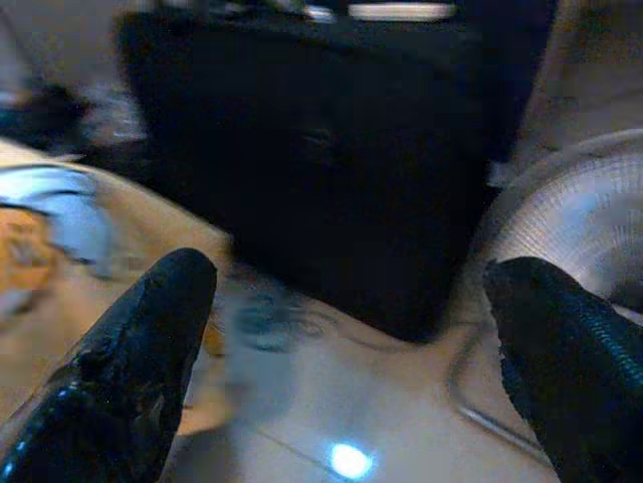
Which has the lower depth value, the surface at x=69, y=231 or the surface at x=539, y=323?
The surface at x=539, y=323

depth from camera for the surface at x=335, y=433
800 mm

Tell me which of the surface at x=142, y=292 and the surface at x=379, y=439 is more distant from the lens.
The surface at x=379, y=439

